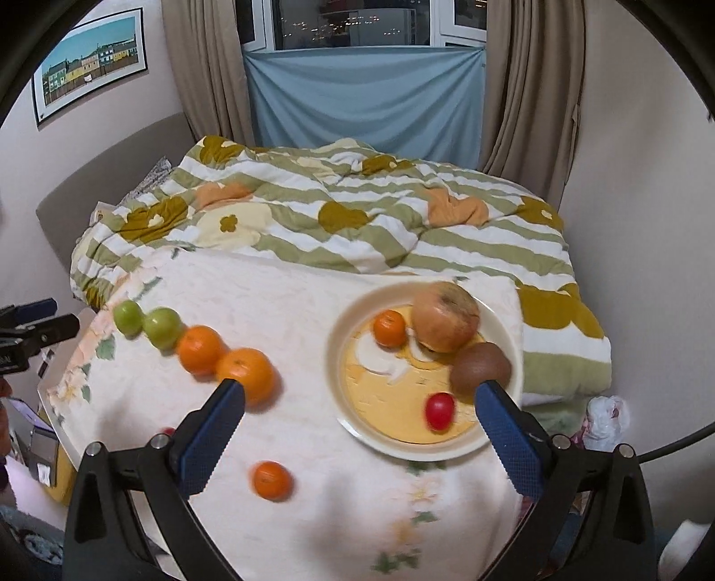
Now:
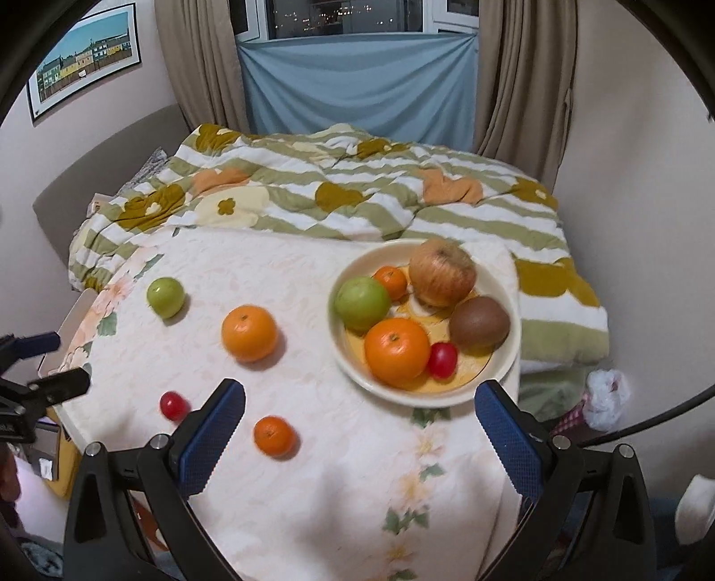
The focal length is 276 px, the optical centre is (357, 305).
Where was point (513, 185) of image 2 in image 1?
[519, 205]
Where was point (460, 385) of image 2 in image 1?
[458, 434]
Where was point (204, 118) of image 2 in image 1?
[209, 128]
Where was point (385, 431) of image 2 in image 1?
[380, 478]
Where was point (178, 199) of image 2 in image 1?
[181, 212]
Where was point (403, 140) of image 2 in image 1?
[409, 156]
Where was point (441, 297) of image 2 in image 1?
[443, 344]
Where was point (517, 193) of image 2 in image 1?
[523, 214]
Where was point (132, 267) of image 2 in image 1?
[131, 288]
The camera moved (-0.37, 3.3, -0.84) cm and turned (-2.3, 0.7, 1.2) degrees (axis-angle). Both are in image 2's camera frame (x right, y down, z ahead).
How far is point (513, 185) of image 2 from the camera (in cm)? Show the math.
In image 1: (519, 205)
Lens distortion: too large to triangulate
Depth ≈ 80.5 cm
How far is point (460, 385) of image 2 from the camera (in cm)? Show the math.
In image 1: (458, 434)
Lens distortion: too large to triangulate
Depth ≈ 23.3 cm
